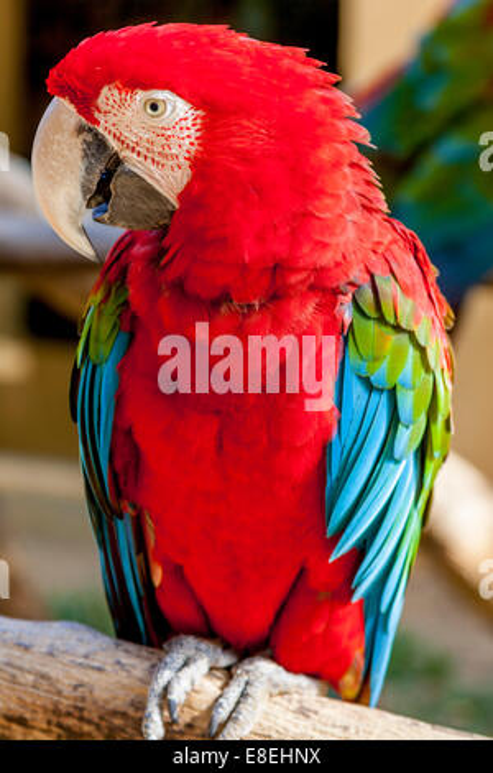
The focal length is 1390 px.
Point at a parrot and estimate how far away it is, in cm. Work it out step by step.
Location: (240, 458)
Edges: (186, 23), (294, 689)
Size in the image = sqrt((294 - 186)^2 + (689 - 23)^2) = 675 px
True size ≈ 34.0 cm
Distance from the camera = focal length * true size / size in the image = 1390 * 34.0 / 675 = 70.0 cm
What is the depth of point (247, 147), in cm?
63.1
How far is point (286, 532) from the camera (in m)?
0.73
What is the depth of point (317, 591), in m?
0.77
